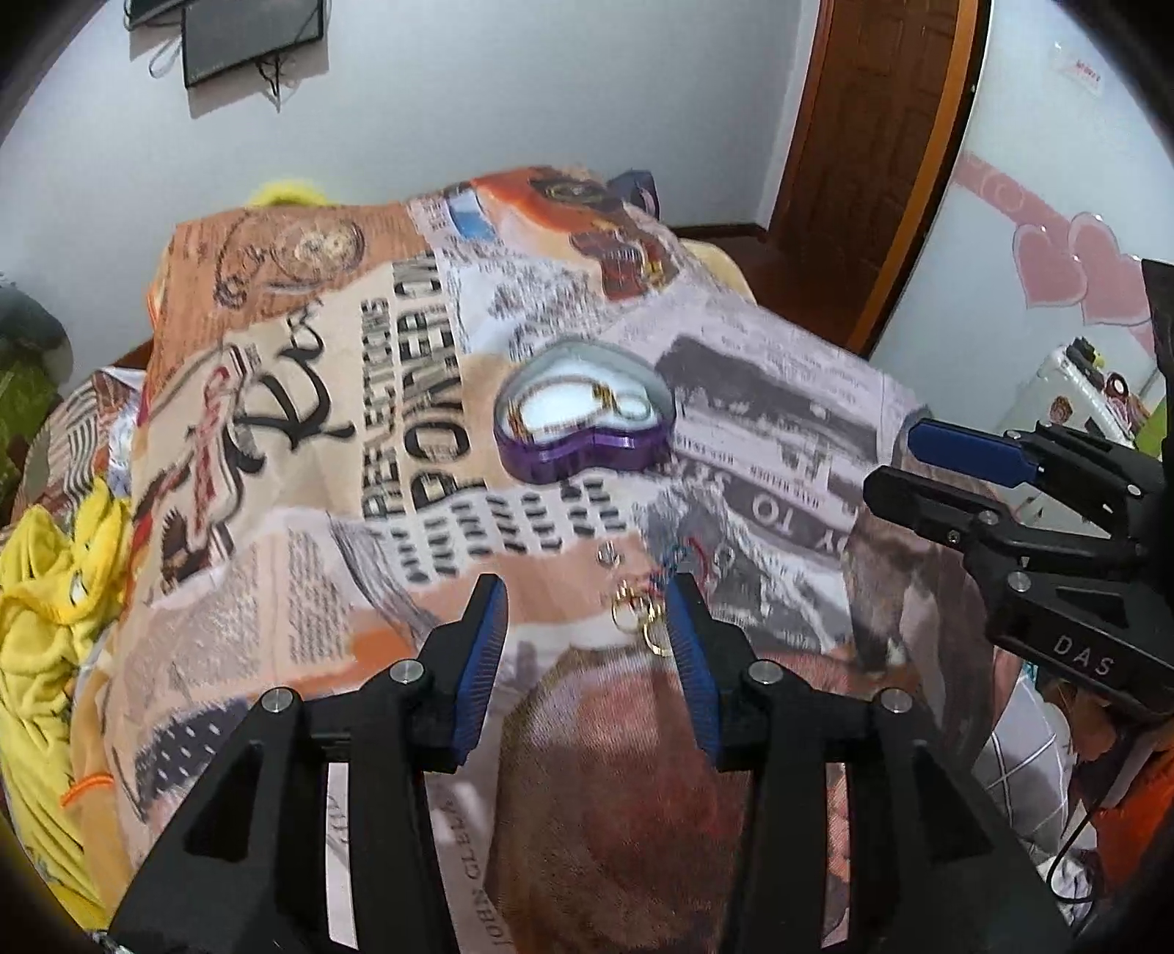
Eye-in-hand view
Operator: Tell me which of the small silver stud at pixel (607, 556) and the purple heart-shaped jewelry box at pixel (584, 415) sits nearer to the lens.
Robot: The small silver stud
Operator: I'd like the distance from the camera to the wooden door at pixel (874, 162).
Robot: Around 1.208m
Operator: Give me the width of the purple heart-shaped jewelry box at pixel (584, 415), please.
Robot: Around 0.100m
